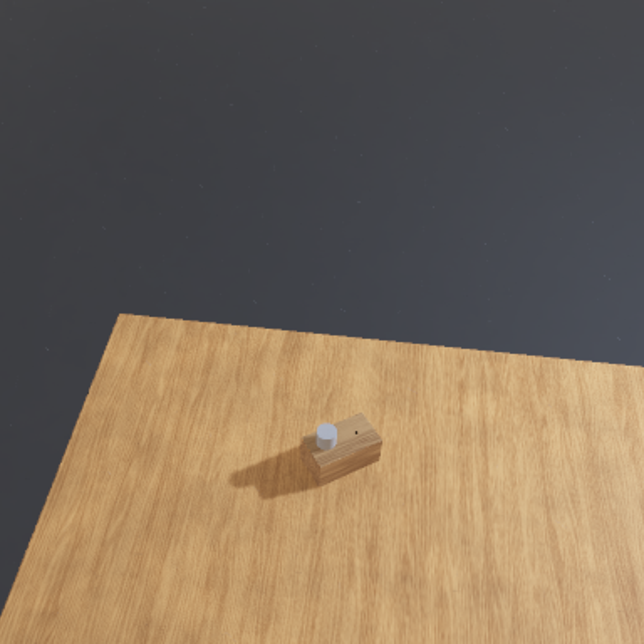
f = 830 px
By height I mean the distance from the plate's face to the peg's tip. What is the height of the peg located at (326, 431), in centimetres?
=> 2.0
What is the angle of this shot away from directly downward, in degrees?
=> 45
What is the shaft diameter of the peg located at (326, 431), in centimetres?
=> 2.4
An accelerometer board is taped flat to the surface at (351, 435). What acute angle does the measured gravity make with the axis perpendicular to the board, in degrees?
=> 0
